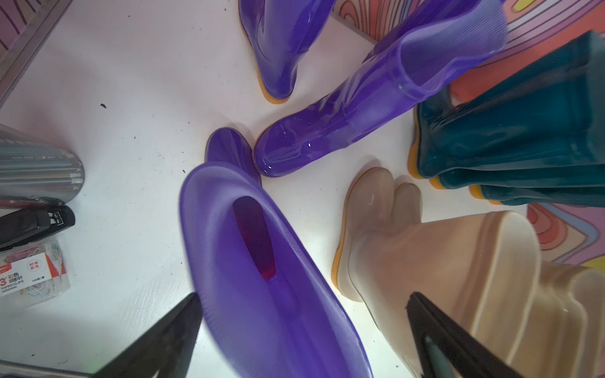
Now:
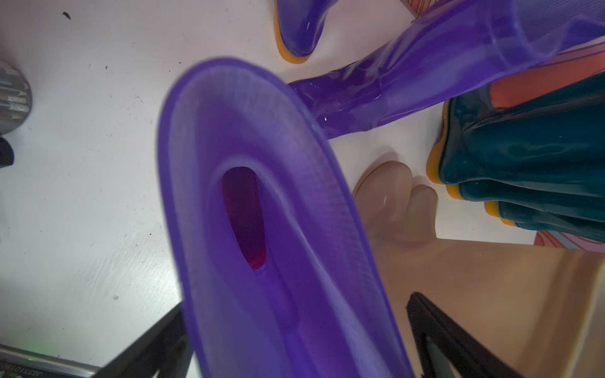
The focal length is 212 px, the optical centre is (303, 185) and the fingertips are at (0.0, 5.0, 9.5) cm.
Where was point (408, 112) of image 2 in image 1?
[374, 128]
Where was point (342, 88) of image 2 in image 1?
[318, 118]
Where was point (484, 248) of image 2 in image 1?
[440, 224]
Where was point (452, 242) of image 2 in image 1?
[423, 224]
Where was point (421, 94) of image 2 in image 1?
[378, 115]
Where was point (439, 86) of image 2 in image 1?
[387, 110]
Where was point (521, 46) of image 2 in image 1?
[414, 89]
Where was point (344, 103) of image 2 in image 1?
[322, 130]
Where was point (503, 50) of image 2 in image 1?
[408, 91]
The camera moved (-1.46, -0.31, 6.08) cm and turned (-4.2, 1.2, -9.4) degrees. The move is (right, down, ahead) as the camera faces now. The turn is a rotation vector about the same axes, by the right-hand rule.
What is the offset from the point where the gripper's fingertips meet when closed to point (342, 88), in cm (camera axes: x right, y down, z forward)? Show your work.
In image 1: (318, 118)
Lens distortion: small
With the camera's turn undone = (318, 118) rotated by (4.2, -1.2, 9.4) degrees = (326, 104)
Disparity in x = 326 - 342 = -16 px
Pixels from centre = 326 - 303 = 23 px
Depth = (focal length * move right - pixels from centre * move ahead) / disparity = (212 * (-1.46) - 23 * 6.08) / (-16) = (-309.52 - 139.84) / (-16) = -449.36 / (-16) = 28.1 cm
Right of the camera ~ 5.2 cm
Down from the camera ~ -12.2 cm
Offset = (right, down, depth) - fingertips = (5.2, -12.2, 28.1) - (0.0, 5.0, 9.5) = (5.2, -17.2, 18.6) cm
Is that point where the fingertips would close? no
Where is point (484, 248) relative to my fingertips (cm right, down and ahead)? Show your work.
In image 1: (440, 224)
Lens distortion: small
With the camera's turn undone = (440, 224) rotated by (4.2, -1.2, 9.4) degrees = (425, 229)
Disparity in x = 425 - 484 = -59 px
Pixels from centre = 425 - 303 = 122 px
Depth = (focal length * move right - pixels from centre * move ahead) / disparity = (212 * (-1.46) - 122 * 6.08) / (-59) = (-309.52 - 741.76) / (-59) = -1051.28 / (-59) = 17.8 cm
Right of the camera ~ 15.3 cm
Down from the camera ~ 4.9 cm
Offset = (right, down, depth) - fingertips = (15.3, 4.9, 17.8) - (0.0, 5.0, 9.5) = (15.3, -0.1, 8.3) cm
Is that point where the fingertips would close? no
